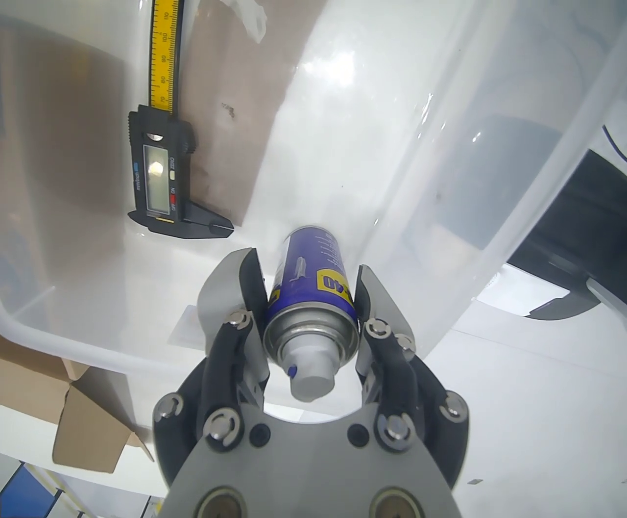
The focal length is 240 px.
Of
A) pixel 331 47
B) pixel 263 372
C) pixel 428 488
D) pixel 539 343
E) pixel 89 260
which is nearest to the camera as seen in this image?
pixel 428 488

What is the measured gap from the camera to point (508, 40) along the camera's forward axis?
0.384 ft

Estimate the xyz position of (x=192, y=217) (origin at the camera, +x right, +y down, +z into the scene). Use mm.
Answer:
(-80, -36, 159)

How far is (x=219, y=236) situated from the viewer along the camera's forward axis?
0.167 meters

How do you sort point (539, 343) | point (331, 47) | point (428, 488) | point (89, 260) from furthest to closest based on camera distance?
point (539, 343) → point (89, 260) → point (331, 47) → point (428, 488)

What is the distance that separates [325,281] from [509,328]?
1.456m

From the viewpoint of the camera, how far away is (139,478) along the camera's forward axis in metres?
0.425

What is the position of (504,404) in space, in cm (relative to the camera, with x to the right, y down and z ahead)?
(128.5, 88.5, 144.8)

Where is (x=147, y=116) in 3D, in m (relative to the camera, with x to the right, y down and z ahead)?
(-0.089, -0.084, 0.122)

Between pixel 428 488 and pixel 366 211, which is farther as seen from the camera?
pixel 366 211

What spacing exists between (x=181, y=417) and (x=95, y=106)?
176 mm

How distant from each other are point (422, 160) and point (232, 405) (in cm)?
16.9

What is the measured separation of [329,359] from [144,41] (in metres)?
0.191

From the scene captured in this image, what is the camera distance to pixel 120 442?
0.265 meters

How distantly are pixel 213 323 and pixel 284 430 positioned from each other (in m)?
0.061

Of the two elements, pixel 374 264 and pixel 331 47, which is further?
pixel 374 264

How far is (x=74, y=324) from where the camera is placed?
0.109 metres

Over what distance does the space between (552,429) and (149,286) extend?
2.914 meters

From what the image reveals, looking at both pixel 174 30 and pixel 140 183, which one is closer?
pixel 174 30

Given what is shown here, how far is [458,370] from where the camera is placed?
1.274 metres

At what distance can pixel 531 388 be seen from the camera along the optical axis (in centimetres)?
138.6

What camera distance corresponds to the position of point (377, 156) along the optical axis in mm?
149

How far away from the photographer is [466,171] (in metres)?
0.154
